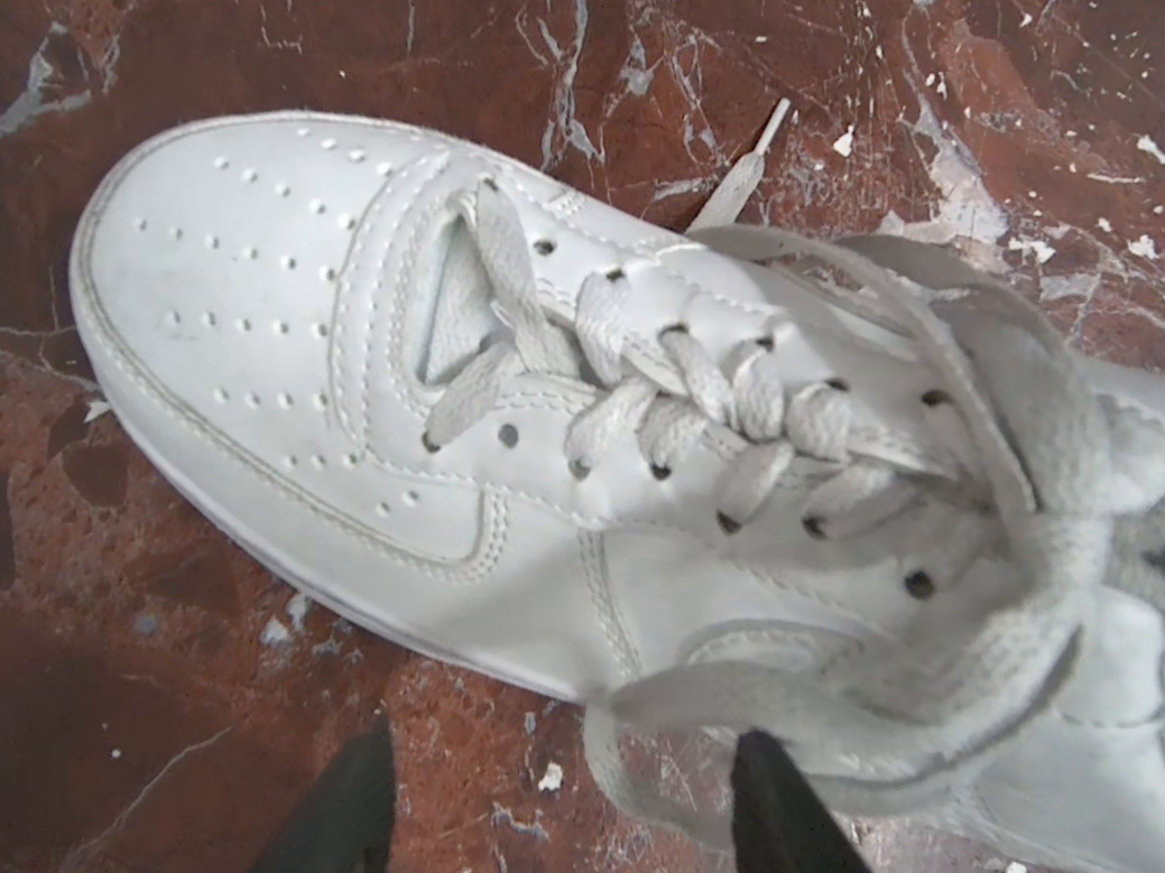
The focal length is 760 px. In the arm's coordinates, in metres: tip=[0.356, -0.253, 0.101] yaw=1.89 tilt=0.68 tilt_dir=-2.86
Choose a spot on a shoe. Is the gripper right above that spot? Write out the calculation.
Shoe: at (720, 480)
Spot straight below the gripper: (548, 689)
Gap right in the picture: about 0.025 m
Gap up in the picture: about 0.035 m
Picture right, in the arm's axes = (cos(yaw), sin(yaw)) = (cos(1.89), sin(1.89)) = (-0.314, 0.949)
Picture up, in the arm's axes = (-sin(yaw), cos(yaw)) = (-0.949, -0.314)
Move = gap right * picture right + gap up * picture up = 0.025 * (-0.314, 0.949) + 0.035 * (-0.949, -0.314) = (-0.041, 0.013) m
Goal = tip + move = (0.356, -0.253) + (-0.041, 0.013) = (0.315, -0.240) m
Distance to move = sqrt((-0.041)^2 + 0.013^2) = 0.043 m
Lined up (within 0.02 m)? 0.043 >= 0.02, so no
